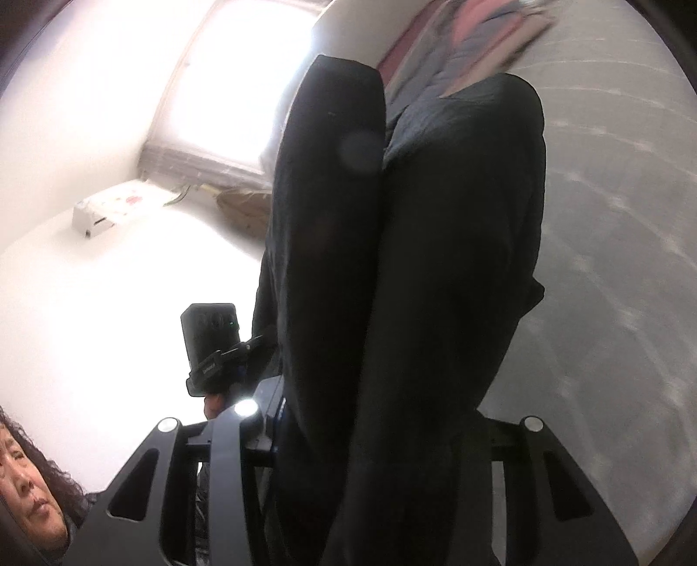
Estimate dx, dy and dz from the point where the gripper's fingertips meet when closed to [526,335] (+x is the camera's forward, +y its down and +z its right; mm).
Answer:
(72, 4, 158)

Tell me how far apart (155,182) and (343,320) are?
2.941m

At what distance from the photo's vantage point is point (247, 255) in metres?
2.188

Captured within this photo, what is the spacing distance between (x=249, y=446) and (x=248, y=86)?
9.394 feet

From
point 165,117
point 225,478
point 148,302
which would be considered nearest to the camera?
point 225,478

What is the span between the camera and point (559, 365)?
0.156m

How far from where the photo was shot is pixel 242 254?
2162 mm

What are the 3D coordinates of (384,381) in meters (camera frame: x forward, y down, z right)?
(0.065, 0.023, 0.009)

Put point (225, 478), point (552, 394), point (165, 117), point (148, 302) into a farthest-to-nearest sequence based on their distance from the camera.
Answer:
1. point (165, 117)
2. point (148, 302)
3. point (552, 394)
4. point (225, 478)

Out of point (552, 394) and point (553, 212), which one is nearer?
point (552, 394)

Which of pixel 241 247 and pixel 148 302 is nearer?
pixel 148 302

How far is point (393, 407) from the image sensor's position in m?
0.063

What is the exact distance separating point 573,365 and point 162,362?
154.5cm

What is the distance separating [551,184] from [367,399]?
0.303 meters

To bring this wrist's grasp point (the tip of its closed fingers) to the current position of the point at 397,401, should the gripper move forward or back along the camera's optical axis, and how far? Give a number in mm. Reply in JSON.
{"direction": "back", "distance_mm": 67}

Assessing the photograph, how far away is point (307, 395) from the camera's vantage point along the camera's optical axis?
74 mm

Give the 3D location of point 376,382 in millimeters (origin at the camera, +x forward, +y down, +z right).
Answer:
(67, 24, 7)

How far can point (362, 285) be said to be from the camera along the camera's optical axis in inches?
2.90

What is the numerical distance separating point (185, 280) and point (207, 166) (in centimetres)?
135.4

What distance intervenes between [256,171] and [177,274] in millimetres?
1307

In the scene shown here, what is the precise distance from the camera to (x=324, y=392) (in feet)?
0.239

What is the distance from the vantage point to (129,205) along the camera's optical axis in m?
1.489

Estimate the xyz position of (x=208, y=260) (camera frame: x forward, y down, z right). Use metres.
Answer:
(1.885, -0.235, -1.095)

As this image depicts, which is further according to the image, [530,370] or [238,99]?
[238,99]

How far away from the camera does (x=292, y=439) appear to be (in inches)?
2.89

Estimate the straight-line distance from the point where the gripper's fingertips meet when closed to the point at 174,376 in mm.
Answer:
1403

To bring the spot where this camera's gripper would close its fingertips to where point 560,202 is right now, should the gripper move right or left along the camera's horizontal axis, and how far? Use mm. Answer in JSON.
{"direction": "right", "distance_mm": 216}
